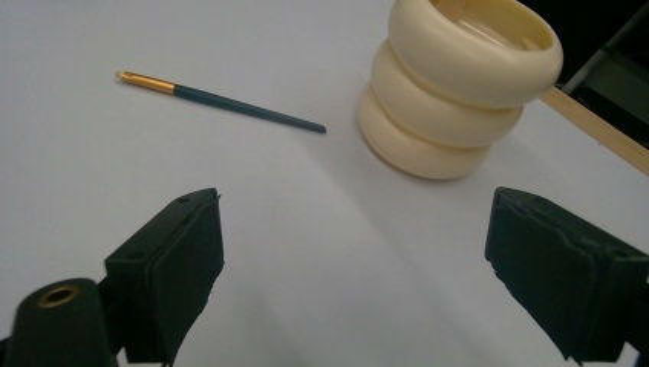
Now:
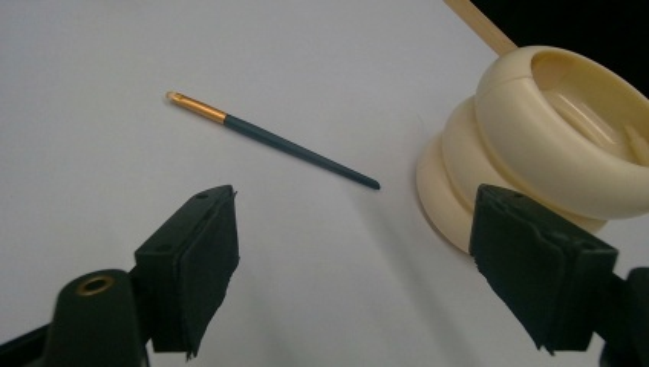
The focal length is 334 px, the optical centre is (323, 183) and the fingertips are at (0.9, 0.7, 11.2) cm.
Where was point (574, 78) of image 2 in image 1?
[475, 6]
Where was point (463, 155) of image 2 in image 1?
[390, 84]
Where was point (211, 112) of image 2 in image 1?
[161, 84]
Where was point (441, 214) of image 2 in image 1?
[386, 145]
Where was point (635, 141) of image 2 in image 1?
[530, 47]
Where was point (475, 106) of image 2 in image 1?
[390, 39]
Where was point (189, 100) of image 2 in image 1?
[138, 76]
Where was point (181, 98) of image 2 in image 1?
[130, 76]
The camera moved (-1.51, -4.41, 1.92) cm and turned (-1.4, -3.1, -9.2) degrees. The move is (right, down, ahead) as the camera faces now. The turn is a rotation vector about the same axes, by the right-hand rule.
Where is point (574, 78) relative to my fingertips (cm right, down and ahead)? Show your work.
Match in image 1: (475, 6)
Lens distortion: small
With the camera's turn undone = (475, 6) rotated by (1.4, 3.1, 9.2) degrees = (528, 19)
Parallax in y = 19 - 78 = -59 px
Pixels from centre = 19 - 183 = -164 px
Depth = (focal length × move down - pixels from centre × move ahead) / parallax = (334 × (-4.41) - (-164) × 1.92) / (-59) = (-1472.94 - (-314.88)) / (-59) = -1158.06 / (-59) = 19.6 cm
Right of the camera ≈ 14.9 cm
Down from the camera ≈ -6.2 cm
Offset = (right, down, depth) - fingertips = (14.9, -6.2, 19.6) - (0.9, 0.7, 11.2) = (14.0, -6.9, 8.4) cm
Between the fingers? no
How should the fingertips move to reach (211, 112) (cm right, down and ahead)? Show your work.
Match in image 1: (161, 84)
Lens distortion: small
With the camera's turn undone = (161, 84) rotated by (1.4, 3.1, 9.2) degrees = (200, 55)
Parallax in y = 55 - 112 = -57 px
Pixels from centre = 55 - 183 = -128 px
Depth = (focal length × move down - pixels from centre × move ahead) / parallax = (334 × (-4.41) - (-128) × 1.92) / (-57) = (-1472.94 - (-245.76)) / (-57) = -1227.18 / (-57) = 21.5 cm
Right of the camera = (x - centre x) × depth / focal length = (211 - 323) × 21.5 / 334 = -7.2 cm
Down from the camera = (y - centre y) × depth / focal length = (112 - 183) × 21.5 / 334 = -4.6 cm
Offset = (right, down, depth) - fingertips = (-7.2, -4.6, 21.5) - (0.9, 0.7, 11.2) = (-8.1, -5.3, 10.3) cm
Between the fingers? no
